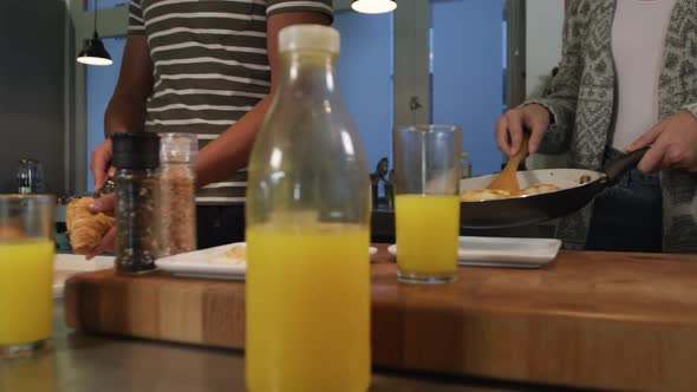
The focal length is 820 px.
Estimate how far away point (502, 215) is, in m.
1.120
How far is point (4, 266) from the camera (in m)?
0.774
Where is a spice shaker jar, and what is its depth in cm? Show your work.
Location: (135, 201)
Edge pixels: (135, 273), (137, 132)
Size in the image = √((137 - 135)² + (273 - 132)²) = 141 px
Physical size ≈ 15.2 cm
Distance from the camera = focal length · physical size / size in the image = 820 · 15.2 / 141 = 88.4 cm
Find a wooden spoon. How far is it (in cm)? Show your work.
Location: (512, 170)
Edge pixels: (501, 189), (528, 135)
Size in the image = √((528 - 501)² + (189 - 135)²) = 60 px
Physical size ≈ 10.0 cm
Distance from the camera = focal length · physical size / size in the image = 820 · 10.0 / 60 = 136.7 cm
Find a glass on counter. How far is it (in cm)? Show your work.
Location: (427, 202)
Edge pixels: (427, 282), (428, 125)
Size in the image = √((428 - 427)² + (282 - 125)²) = 157 px
Physical size ≈ 17.1 cm
Distance from the camera = focal length · physical size / size in the image = 820 · 17.1 / 157 = 89.3 cm
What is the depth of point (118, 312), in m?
0.844
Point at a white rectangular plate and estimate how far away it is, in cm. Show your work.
Location: (207, 263)
Edge pixels: (157, 266), (375, 252)
Size in the image = √((375 - 157)² + (266 - 252)²) = 218 px
Physical size ≈ 22.8 cm
Distance from the camera = focal length · physical size / size in the image = 820 · 22.8 / 218 = 85.8 cm
